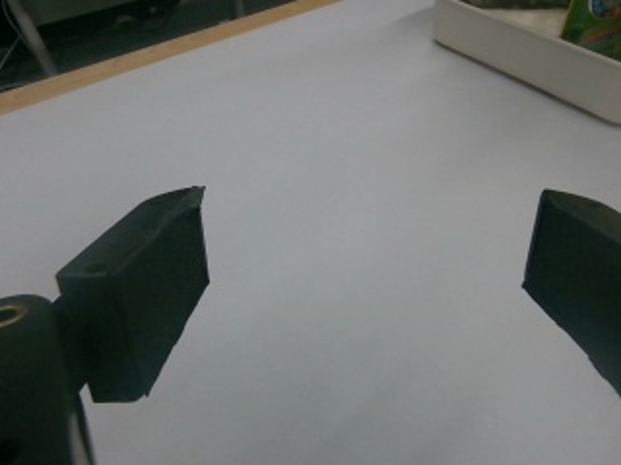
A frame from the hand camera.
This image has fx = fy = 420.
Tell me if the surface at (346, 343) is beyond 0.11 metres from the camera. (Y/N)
Y
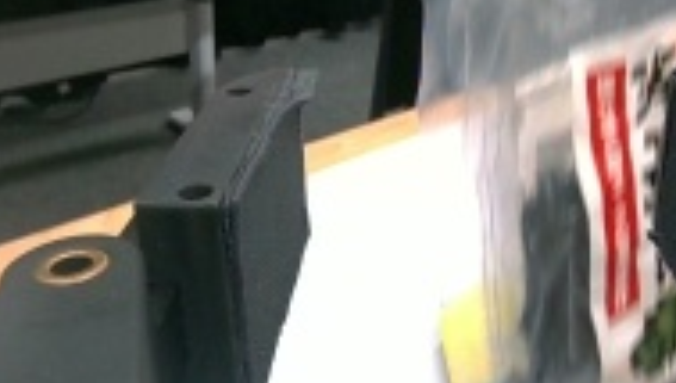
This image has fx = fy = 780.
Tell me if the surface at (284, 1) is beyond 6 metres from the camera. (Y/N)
N
